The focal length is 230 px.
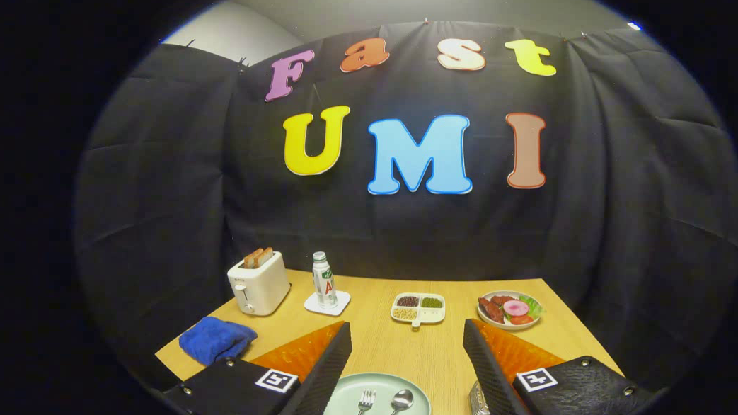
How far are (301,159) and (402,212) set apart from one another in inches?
18.63

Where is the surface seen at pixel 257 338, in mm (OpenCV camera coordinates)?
(-327, 389, 483)

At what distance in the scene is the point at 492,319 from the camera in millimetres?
472

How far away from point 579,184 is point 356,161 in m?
0.824

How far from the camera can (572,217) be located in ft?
1.933

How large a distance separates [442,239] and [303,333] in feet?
1.855

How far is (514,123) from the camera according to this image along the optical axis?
0.632 meters

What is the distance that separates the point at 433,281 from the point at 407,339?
360 millimetres

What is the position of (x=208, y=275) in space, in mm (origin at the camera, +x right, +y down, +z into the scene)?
(-943, 392, 1039)

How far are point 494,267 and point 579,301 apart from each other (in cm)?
48.1

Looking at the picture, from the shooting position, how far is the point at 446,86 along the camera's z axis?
690 mm

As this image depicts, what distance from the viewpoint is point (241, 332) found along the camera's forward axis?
44.0 centimetres

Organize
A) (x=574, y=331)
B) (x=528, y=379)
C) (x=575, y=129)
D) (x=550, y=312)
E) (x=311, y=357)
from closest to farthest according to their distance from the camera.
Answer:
1. (x=528, y=379)
2. (x=311, y=357)
3. (x=574, y=331)
4. (x=550, y=312)
5. (x=575, y=129)

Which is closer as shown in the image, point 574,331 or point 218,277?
point 574,331

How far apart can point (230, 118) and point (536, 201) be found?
4.994 ft

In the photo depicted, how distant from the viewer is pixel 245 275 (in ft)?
1.889

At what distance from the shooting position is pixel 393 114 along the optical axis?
76.2 centimetres

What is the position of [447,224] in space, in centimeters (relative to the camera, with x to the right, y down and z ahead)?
(26.4, 6.5, 75.0)

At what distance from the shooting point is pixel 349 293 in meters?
0.761

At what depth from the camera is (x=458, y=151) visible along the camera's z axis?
705mm

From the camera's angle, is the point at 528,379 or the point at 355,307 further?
the point at 355,307

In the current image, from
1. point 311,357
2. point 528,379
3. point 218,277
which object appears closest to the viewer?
point 528,379

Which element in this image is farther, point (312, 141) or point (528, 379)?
point (312, 141)
